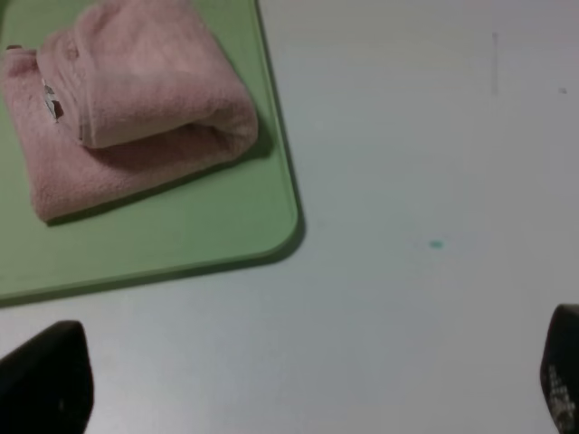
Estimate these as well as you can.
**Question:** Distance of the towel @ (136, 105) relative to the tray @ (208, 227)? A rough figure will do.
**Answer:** Roughly 10 centimeters

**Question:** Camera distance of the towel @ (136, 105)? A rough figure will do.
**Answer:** Roughly 39 centimeters

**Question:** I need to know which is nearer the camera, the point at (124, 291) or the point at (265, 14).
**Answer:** The point at (124, 291)

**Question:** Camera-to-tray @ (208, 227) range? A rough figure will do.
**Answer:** Roughly 41 centimeters

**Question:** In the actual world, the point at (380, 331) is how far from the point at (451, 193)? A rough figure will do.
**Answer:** Roughly 13 centimeters

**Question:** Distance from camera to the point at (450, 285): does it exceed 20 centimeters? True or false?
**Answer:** True

